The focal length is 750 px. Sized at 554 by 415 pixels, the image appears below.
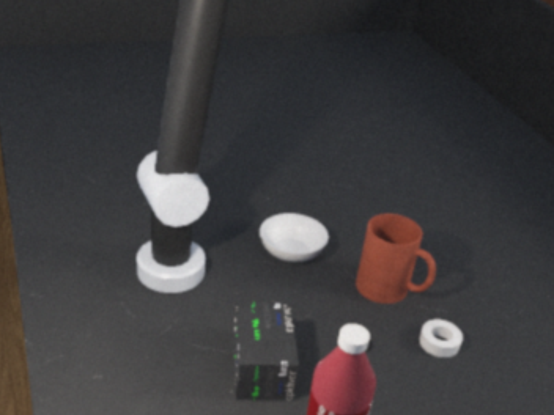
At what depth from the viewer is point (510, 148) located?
1600 millimetres

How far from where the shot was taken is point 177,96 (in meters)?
0.962

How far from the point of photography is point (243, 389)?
0.937 metres

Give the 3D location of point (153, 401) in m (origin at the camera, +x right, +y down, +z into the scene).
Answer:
(-0.156, 0.246, 0.934)

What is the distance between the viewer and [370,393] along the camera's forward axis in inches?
30.77

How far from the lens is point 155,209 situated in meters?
1.022

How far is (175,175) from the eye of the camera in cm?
101.5

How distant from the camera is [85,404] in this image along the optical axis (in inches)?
36.18

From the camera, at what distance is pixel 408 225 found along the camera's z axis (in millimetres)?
1138

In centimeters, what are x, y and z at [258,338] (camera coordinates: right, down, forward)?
(-2.3, 16.9, 95.2)

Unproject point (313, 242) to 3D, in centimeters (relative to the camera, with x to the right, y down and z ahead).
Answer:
(6.1, 5.9, 123.0)

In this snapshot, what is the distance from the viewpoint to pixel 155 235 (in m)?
1.083
